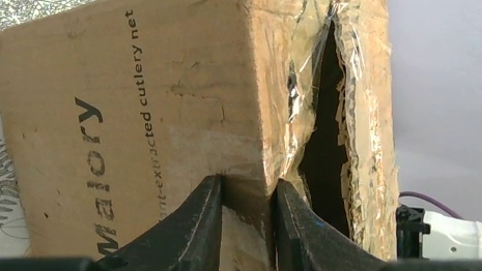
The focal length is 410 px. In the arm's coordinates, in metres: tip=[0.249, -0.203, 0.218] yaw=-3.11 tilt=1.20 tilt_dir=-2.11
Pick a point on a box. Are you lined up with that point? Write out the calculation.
Box: at (246, 72)
Going straight down, the gripper lands at: (64, 172)
Gap right in the picture ≈ -0.022 m, after correcting for the viewing angle (in raw pixels, the point is right of the landing spot)
Gap up in the picture ≈ 0.038 m
Picture right, in the arm's axes = (cos(yaw), sin(yaw)) = (cos(-3.11), sin(-3.11)) = (-1.000, -0.032)
Picture up, in the arm's axes = (-sin(yaw), cos(yaw)) = (0.032, -1.000)
Move = gap right × picture right + gap up × picture up = -0.022 × (-1.000, -0.032) + 0.038 × (0.032, -1.000) = (0.023, -0.037) m
New position = tip + move = (0.249, -0.203) + (0.023, -0.037) = (0.272, -0.240) m
Length of the move = √(0.023² + (-0.037)²) = 0.044 m
Lined up (within 0.02 m)? 0.044 ≥ 0.02, so no
